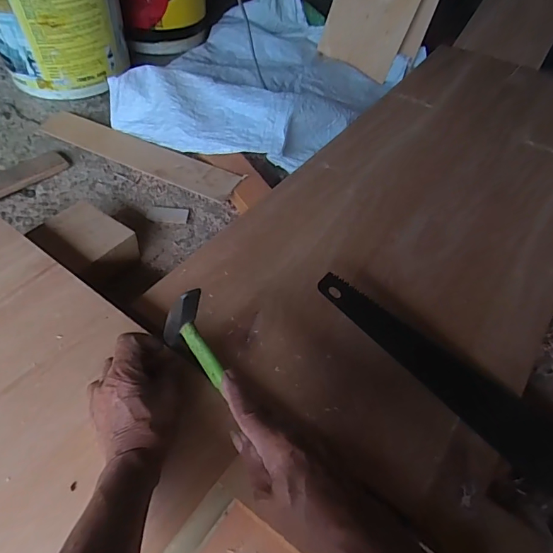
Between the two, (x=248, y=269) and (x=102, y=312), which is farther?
(x=248, y=269)

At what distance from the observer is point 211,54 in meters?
1.081

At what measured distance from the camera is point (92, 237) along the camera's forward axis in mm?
636

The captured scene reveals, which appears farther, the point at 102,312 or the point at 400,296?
the point at 400,296

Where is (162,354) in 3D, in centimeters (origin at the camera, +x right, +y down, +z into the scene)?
(-12.1, 8.3, 45.2)

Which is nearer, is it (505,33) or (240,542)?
(240,542)

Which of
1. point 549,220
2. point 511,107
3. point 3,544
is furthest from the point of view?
point 511,107

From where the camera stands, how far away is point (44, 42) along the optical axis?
33.06 inches

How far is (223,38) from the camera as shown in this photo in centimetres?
111.0

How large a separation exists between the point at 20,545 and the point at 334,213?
0.587m

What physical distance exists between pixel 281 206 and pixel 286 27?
2.427ft

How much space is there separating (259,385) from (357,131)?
0.587 metres

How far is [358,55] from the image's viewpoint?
112.4 cm

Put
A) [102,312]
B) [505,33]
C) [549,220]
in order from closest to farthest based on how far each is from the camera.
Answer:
[102,312] < [549,220] < [505,33]

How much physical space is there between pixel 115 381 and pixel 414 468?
13.01 inches

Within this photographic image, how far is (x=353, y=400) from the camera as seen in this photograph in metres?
0.512

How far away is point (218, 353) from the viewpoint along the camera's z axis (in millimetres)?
530

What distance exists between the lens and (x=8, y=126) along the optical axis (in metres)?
0.869

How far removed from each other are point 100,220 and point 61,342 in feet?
0.751

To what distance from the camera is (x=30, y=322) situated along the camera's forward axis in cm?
50.1

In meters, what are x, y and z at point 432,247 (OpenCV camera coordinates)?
(0.252, -0.048, 0.691)

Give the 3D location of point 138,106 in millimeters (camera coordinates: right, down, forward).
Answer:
(-265, -328, 823)

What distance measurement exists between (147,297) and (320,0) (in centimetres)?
123.4
